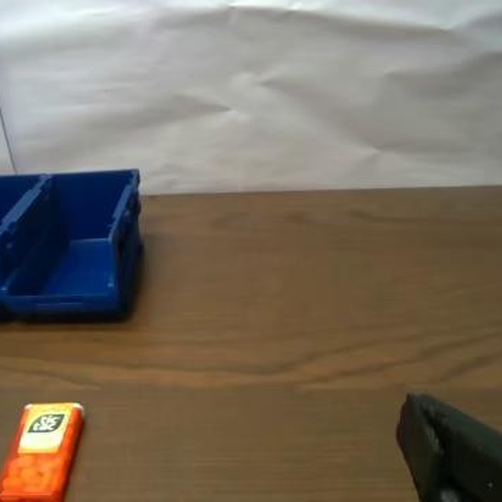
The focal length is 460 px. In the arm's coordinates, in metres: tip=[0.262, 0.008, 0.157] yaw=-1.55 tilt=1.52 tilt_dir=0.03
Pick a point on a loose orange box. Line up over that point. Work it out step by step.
Loose orange box: pixel (38, 449)
Spot straight below the gripper: below the picture
Offset right in the picture ≈ -0.103 m
Offset up in the picture ≈ 0.101 m
Picture right, in the arm's axes = (cos(yaw), sin(yaw)) = (cos(-1.55), sin(-1.55)) = (0.021, -1.000)
Picture up, in the arm's axes = (-sin(yaw), cos(yaw)) = (1.000, 0.021)
Move = offset right × picture right + offset up × picture up = -0.103 × (0.021, -1.000) + 0.101 × (1.000, 0.021) = (0.099, 0.105) m
New position = tip + move = (0.262, 0.008) + (0.099, 0.105) = (0.361, 0.113) m
Length of the move = √(0.099² + 0.105²) = 0.144 m
Lined up already (within 0.02 m)? 0.144 ≥ 0.02, so no
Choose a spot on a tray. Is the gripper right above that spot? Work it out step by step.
Tray: pixel (70, 280)
Spot straight below the gripper: below the picture
Offset right in the picture ≈ -0.131 m
Offset up in the picture ≈ 0.285 m
Picture right, in the arm's axes = (cos(yaw), sin(yaw)) = (cos(-1.55), sin(-1.55)) = (0.021, -1.000)
Picture up, in the arm's axes = (-sin(yaw), cos(yaw)) = (1.000, 0.021)
Move = offset right × picture right + offset up × picture up = -0.131 × (0.021, -1.000) + 0.285 × (1.000, 0.021) = (0.282, 0.137) m
New position = tip + move = (0.262, 0.008) + (0.282, 0.137) = (0.544, 0.145) m
Length of the move = √(0.282² + 0.137²) = 0.314 m
Lined up (within 0.02 m)? 0.314 ≥ 0.02, so no
